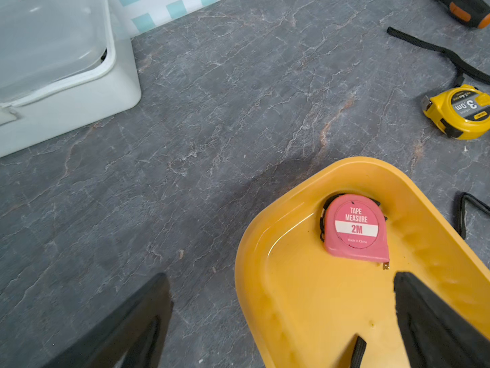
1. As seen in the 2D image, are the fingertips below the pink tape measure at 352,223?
Yes.
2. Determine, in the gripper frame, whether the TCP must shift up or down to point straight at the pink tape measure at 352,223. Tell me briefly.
Go down.
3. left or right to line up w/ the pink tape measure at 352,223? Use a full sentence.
Relative to my fingers, the pink tape measure at 352,223 is on my right.
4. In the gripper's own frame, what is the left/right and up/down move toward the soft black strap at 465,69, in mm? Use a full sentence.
To face the soft black strap at 465,69 head-on, the hand should translate 246 mm right and 50 mm up.
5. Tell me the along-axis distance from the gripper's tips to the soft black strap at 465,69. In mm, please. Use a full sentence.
In the pointing direction, the distance still to close between the jaws and the soft black strap at 465,69 is 256 mm.
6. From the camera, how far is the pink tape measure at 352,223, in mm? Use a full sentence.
Relative to the camera, the pink tape measure at 352,223 sits at a depth of 219 mm.
